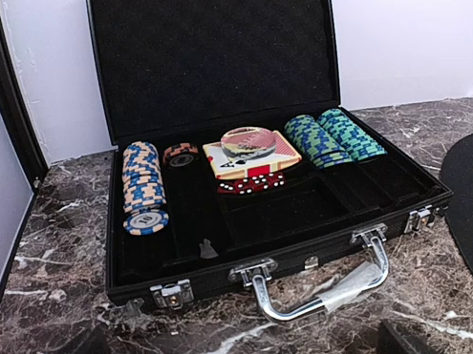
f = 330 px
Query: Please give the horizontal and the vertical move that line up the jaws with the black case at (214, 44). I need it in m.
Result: left by 0.03, up by 0.08
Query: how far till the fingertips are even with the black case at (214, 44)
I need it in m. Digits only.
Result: 0.33
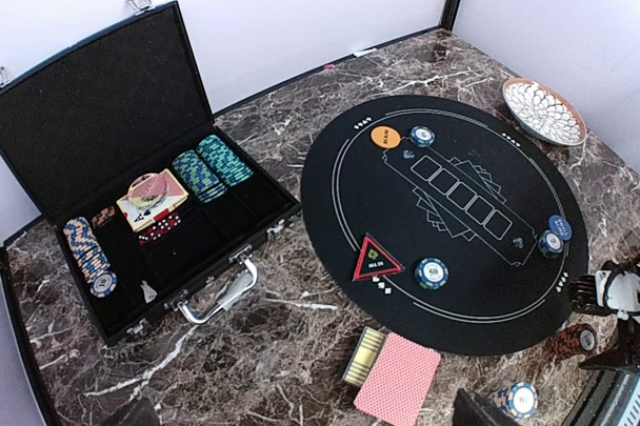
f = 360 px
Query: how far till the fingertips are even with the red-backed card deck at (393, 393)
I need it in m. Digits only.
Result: 0.17
